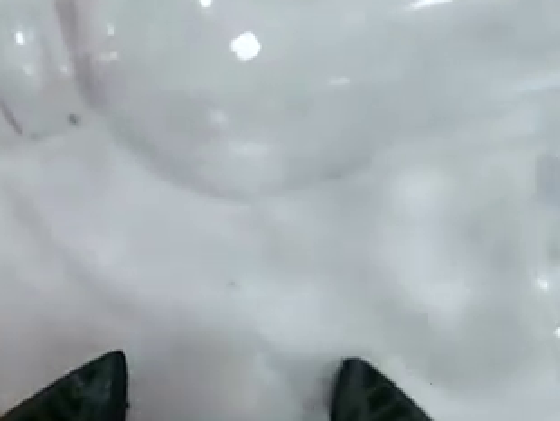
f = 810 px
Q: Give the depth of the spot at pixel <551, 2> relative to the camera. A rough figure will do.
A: ~12 centimeters.
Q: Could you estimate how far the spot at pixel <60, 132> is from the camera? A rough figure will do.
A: ~13 centimeters.
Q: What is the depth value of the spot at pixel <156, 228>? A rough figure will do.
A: ~13 centimeters.
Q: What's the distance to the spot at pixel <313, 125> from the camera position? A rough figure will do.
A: ~13 centimeters.
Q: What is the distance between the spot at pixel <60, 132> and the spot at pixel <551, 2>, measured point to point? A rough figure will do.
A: ~7 centimeters.
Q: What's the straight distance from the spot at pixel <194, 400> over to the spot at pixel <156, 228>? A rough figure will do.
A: ~3 centimeters.
